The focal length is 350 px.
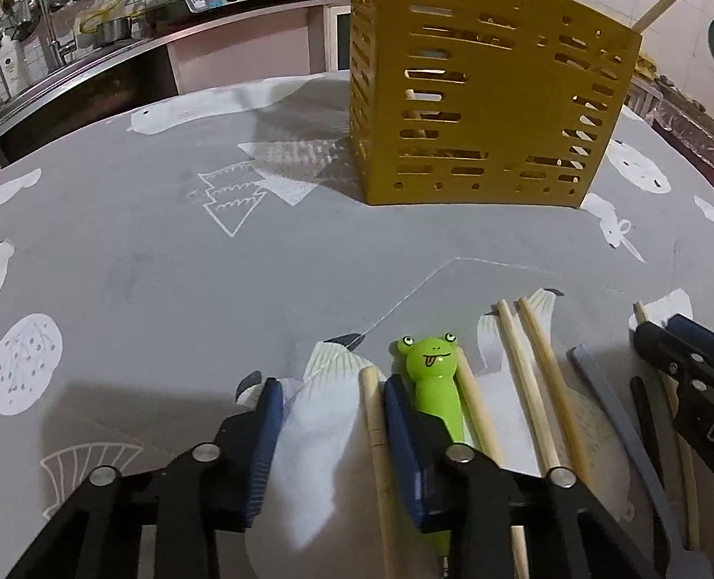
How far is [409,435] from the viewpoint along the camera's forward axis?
0.281 feet

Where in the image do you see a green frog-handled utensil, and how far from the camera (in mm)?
(432, 380), 119 mm

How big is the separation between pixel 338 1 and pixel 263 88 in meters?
1.112

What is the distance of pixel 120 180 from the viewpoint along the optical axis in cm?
19.7

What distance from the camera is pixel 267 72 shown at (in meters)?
1.006

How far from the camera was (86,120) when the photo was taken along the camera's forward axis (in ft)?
2.113

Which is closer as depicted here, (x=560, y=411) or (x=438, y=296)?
(x=560, y=411)

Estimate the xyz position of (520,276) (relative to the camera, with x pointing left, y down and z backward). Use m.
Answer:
(-0.080, -0.007, -0.160)

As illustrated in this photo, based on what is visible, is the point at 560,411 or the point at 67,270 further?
the point at 67,270

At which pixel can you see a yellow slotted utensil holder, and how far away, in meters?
[474,99], 0.143 meters

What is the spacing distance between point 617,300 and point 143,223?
27.0 centimetres

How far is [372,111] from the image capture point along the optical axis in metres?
0.148

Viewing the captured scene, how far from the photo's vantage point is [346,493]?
0.331 feet

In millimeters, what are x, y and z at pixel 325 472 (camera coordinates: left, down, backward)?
(10, 61, -105)

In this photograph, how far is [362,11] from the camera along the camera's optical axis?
0.131m

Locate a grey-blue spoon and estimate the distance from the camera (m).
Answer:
(611, 394), 0.122 m

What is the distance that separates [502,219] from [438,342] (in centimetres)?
9.9

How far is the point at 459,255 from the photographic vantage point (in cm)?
16.6

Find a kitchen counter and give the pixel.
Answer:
(116, 48)

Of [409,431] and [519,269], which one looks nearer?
[409,431]

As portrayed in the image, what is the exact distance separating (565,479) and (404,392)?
57 mm
